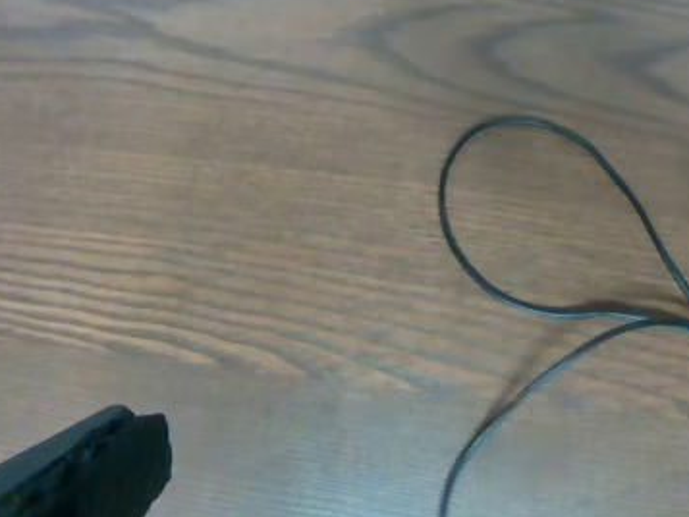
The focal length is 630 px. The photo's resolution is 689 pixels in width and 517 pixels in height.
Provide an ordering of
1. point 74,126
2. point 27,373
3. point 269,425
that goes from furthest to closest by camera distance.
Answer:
point 74,126 > point 27,373 > point 269,425

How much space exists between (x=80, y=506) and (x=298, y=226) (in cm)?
37.4

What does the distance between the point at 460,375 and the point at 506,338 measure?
0.039 meters

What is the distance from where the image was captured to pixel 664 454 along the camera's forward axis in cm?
37.6

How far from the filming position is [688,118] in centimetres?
41.4

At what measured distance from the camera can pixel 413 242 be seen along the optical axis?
1.425ft

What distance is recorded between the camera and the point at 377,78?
0.464m

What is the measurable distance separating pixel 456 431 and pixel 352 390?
73 mm

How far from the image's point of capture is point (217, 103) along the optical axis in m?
0.484

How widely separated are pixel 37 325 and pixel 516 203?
343mm

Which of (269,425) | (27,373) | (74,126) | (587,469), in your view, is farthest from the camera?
(74,126)

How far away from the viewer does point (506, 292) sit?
0.415 metres

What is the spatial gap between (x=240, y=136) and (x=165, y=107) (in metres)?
0.064

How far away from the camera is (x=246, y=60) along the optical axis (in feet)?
1.599

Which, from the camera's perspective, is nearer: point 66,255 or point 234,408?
point 234,408

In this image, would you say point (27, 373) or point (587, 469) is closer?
point (587, 469)

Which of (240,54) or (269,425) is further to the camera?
(240,54)

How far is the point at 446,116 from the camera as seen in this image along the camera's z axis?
1.469 feet

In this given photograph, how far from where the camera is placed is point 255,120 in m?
0.475

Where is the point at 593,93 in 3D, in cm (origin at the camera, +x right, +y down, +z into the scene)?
(18.1, -12.0, 43.1)

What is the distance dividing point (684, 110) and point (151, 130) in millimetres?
392

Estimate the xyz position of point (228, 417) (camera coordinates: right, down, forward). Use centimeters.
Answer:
(-7.4, 10.4, 43.4)

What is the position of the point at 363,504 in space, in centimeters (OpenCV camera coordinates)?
(1.4, 15.5, 40.7)
